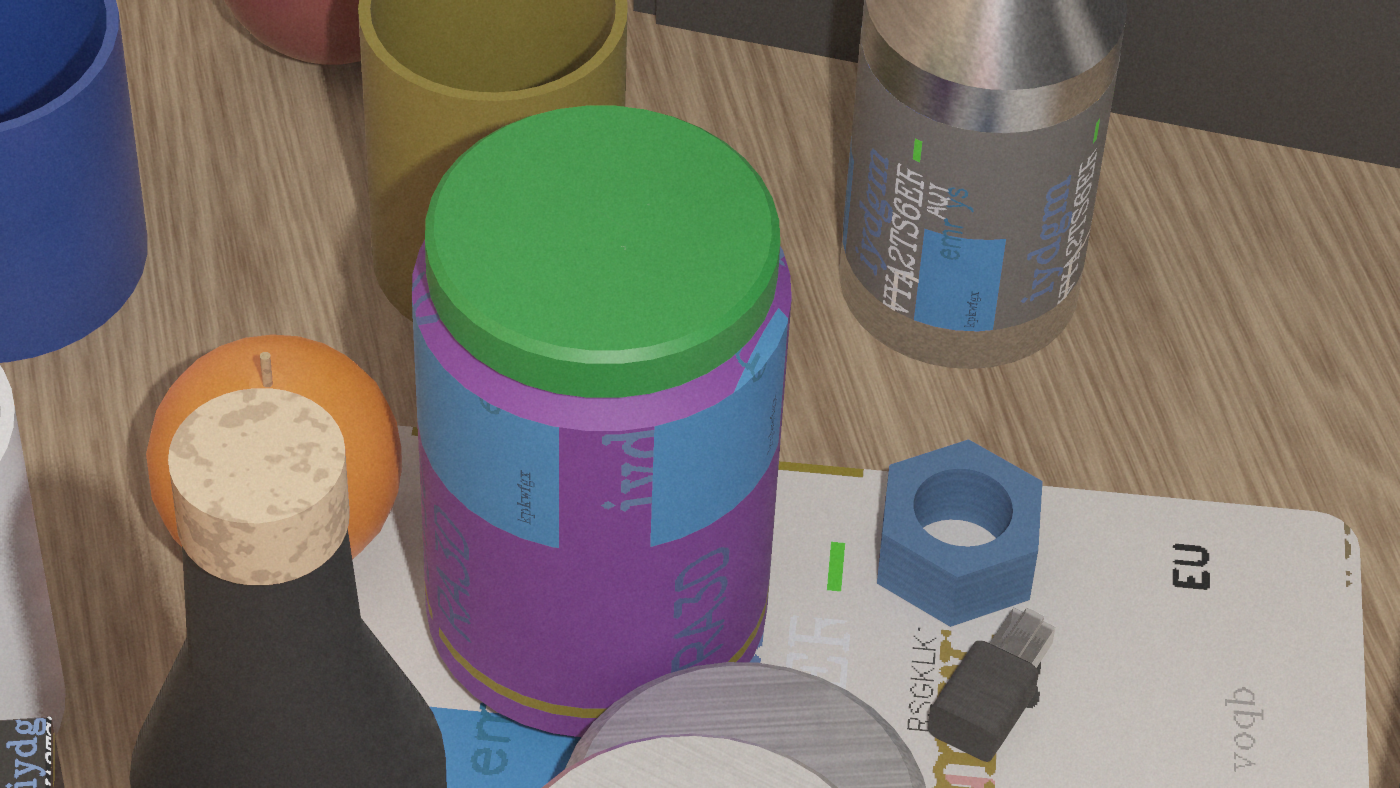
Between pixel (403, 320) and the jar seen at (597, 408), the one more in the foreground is the jar seen at (597, 408).
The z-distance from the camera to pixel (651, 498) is 761 mm.
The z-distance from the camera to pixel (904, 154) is 867 mm.
